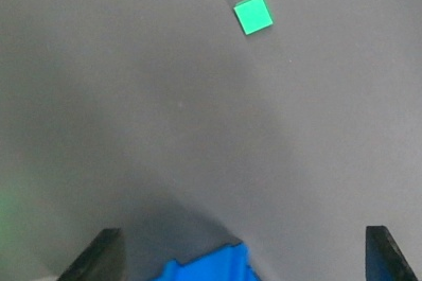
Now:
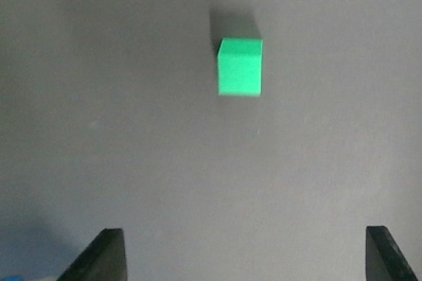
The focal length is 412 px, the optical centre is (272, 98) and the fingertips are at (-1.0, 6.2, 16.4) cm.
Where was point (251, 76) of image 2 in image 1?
[261, 13]
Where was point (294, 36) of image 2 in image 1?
out of view
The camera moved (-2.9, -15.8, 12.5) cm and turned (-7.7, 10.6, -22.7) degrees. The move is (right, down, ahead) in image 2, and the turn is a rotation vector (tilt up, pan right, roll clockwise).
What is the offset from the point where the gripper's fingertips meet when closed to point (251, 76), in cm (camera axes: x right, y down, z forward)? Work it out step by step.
In image 1: (261, 13)
Lens distortion: small
With the camera's turn undone = (261, 13) rotated by (7.7, -10.6, 22.7) degrees = (231, -60)
Disparity in y = -60 - 76 = -136 px
Pixels from centre = -60 - 98 = -158 px
Depth = (focal length * move down - pixels from centre * move ahead) / disparity = (412 * (-15.8) - (-158) * 12.5) / (-136) = (-6509.6 - (-1975)) / (-136) = -4534.6 / (-136) = 33.3 cm
Right of the camera = (x - centre x) * depth / focal length = (251 - 272) * 33.3 / 412 = -1.7 cm
Down from the camera = (y - centre y) * depth / focal length = (76 - 98) * 33.3 / 412 = -1.8 cm
Offset = (right, down, depth) - fingertips = (-1.7, -1.8, 33.3) - (-1.0, 6.2, 16.4) = (-0.7, -8.0, 16.9) cm
Between the fingers? no
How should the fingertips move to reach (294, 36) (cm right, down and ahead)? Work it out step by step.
In image 1: out of view, so can't triangulate
Depth by eye ≈ 35.0 cm
Right of the camera = (x - centre x) * depth / focal length = (294 - 272) * 35.0 / 412 = 1.9 cm
Down from the camera = (y - centre y) * depth / focal length = (36 - 98) * 35.0 / 412 = -5.3 cm
Offset = (right, down, depth) - fingertips = (1.9, -5.3, 35.0) - (-1.0, 6.2, 16.4) = (2.9, -11.5, 18.6) cm
Between the fingers? no
